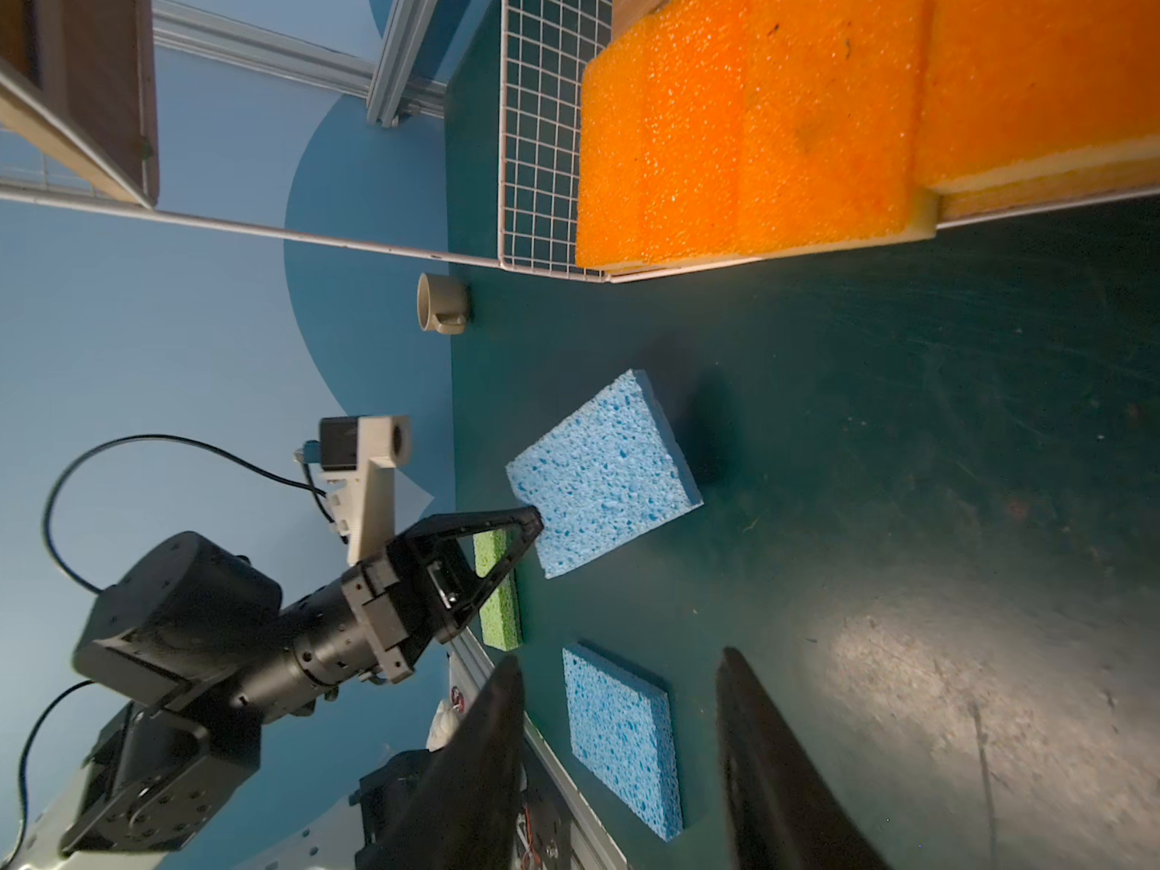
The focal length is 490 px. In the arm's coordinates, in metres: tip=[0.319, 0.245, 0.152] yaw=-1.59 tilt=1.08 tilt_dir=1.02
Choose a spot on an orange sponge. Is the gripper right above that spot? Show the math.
Orange sponge: at (834, 67)
Spot straight below the gripper: (948, 551)
Offset right in the picture: about -0.016 m
Offset up in the picture: about 0.153 m
Picture right, in the arm's axes = (cos(yaw), sin(yaw)) = (cos(-1.59), sin(-1.59)) = (-0.019, -1.000)
Picture up, in the arm's axes = (-sin(yaw), cos(yaw)) = (1.000, -0.019)
Move = offset right * picture right + offset up * picture up = -0.016 * (-0.019, -1.000) + 0.153 * (1.000, -0.019) = (0.153, 0.013) m
Goal = tip + move = (0.319, 0.245) + (0.153, 0.013) = (0.472, 0.258) m
Length of the move = sqrt(0.153^2 + 0.013^2) = 0.154 m
Lined up (within 0.02 m)? 0.154 >= 0.02, so no
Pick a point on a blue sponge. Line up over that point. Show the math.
Blue sponge: at (602, 475)
Spot straight below the gripper: (948, 551)
Offset right in the picture: about -0.157 m
Offset up in the picture: about 0.008 m
Picture right, in the arm's axes = (cos(yaw), sin(yaw)) = (cos(-1.59), sin(-1.59)) = (-0.019, -1.000)
Picture up, in the arm's axes = (-sin(yaw), cos(yaw)) = (1.000, -0.019)
Move = offset right * picture right + offset up * picture up = -0.157 * (-0.019, -1.000) + 0.008 * (1.000, -0.019) = (0.011, 0.157) m
Goal = tip + move = (0.319, 0.245) + (0.011, 0.157) = (0.330, 0.402) m
Length of the move = sqrt(0.011^2 + 0.157^2) = 0.157 m
Already lined up (within 0.02 m)? 0.157 >= 0.02, so no
